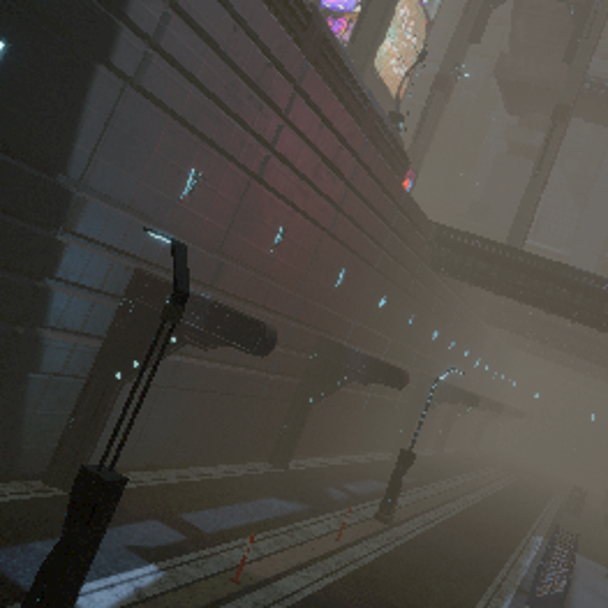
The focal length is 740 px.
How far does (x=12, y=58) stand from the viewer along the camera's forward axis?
11.9 meters

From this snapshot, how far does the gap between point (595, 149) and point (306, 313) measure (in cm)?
4590

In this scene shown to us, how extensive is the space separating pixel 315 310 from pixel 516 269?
13545mm

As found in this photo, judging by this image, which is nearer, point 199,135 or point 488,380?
point 199,135

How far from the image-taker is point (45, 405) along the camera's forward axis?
16096 mm

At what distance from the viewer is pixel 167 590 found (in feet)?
46.1

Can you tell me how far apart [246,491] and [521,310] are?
36.8m

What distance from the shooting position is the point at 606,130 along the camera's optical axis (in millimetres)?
62002

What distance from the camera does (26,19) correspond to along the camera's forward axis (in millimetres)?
11828

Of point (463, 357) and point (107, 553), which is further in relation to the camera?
point (463, 357)

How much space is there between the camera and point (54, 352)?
50.4 ft

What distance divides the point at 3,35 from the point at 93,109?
256cm

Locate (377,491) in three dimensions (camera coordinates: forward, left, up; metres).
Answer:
(31.22, -3.03, -7.36)

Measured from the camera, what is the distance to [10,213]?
520 inches

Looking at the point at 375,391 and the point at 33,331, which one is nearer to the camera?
the point at 33,331

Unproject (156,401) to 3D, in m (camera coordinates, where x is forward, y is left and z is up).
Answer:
(19.93, 3.84, -2.41)

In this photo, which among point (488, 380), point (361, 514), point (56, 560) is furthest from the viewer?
point (488, 380)

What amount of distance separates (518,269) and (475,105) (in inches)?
1655

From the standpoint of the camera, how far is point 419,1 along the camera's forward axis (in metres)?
50.8

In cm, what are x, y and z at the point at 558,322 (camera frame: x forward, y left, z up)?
(5363, -1837, -108)

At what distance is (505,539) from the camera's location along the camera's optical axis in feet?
106

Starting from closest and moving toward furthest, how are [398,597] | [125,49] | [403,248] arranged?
[125,49] → [398,597] → [403,248]

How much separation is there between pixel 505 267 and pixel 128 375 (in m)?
24.2
